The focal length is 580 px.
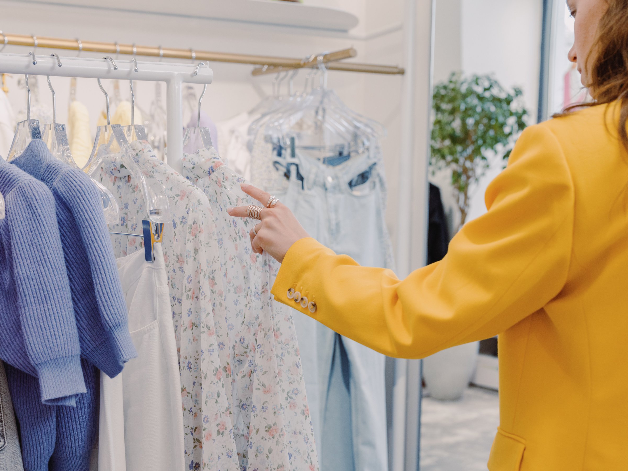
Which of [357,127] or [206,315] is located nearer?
[206,315]

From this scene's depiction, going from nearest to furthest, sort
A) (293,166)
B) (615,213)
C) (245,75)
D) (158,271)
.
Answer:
(615,213)
(158,271)
(293,166)
(245,75)

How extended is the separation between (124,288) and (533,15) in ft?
5.27

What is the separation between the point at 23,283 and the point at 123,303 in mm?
125

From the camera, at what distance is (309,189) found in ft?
5.49

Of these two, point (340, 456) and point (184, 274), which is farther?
point (340, 456)

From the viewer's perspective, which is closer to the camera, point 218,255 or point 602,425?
point 602,425

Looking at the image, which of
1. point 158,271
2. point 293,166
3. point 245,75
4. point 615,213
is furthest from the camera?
point 245,75

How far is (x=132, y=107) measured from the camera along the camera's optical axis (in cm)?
105

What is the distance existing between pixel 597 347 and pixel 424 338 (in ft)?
0.69

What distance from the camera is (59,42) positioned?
125 cm

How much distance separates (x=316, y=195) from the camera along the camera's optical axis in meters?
1.67

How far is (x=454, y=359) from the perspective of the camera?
2.06 metres

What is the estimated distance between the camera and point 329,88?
2132 mm

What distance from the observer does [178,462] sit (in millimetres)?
867

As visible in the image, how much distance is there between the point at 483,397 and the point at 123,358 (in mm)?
1625

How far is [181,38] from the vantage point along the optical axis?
192 cm

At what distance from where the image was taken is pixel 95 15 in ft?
5.86

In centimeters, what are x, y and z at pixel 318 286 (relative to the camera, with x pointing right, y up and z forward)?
(1, -7, 84)

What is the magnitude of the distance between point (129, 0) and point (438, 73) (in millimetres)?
1012

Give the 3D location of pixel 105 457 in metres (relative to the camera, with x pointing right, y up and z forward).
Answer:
(-0.29, -0.31, 0.81)

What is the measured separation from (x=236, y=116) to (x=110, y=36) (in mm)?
466

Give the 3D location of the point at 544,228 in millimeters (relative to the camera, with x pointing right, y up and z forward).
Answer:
(267, 8, 671)
